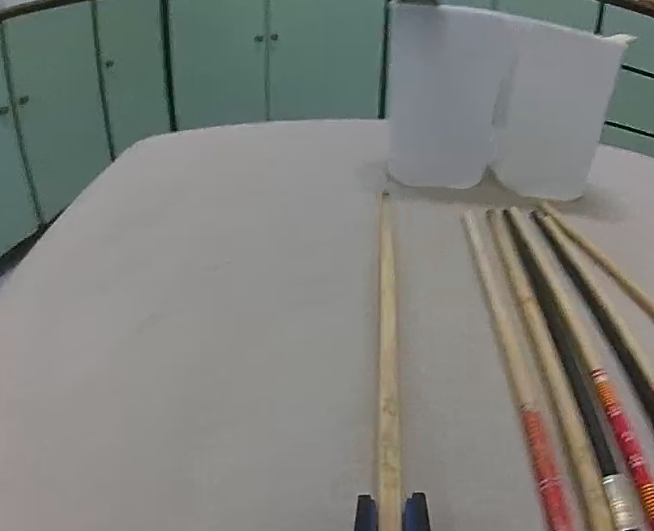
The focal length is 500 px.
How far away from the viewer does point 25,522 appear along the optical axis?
0.393ft

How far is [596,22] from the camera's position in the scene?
1391 millimetres

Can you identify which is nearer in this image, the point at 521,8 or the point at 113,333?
the point at 113,333

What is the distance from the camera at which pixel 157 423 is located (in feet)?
0.507

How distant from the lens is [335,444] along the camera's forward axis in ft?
0.476

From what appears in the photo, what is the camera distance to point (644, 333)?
192 millimetres

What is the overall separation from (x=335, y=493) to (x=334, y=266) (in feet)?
0.404

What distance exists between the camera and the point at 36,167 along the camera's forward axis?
53.71 inches

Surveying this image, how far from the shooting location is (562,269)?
0.237 m

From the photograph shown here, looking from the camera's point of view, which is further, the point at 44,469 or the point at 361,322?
the point at 361,322

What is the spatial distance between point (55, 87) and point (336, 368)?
1636 mm

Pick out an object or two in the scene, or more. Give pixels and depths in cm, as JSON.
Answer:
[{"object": "beige table", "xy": [147, 357], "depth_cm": 18.4}, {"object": "plain wooden chopstick", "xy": [387, 349], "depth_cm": 18.2}]

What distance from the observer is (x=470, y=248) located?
25.1 centimetres

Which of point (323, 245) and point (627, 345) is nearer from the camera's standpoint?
point (627, 345)

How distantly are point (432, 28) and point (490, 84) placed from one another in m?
0.051

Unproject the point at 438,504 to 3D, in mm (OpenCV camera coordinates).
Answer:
(31, 66, 125)

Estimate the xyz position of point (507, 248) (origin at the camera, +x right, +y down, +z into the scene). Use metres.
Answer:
(0.092, -0.011, 0.246)

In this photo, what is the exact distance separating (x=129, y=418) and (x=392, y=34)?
9.94 inches
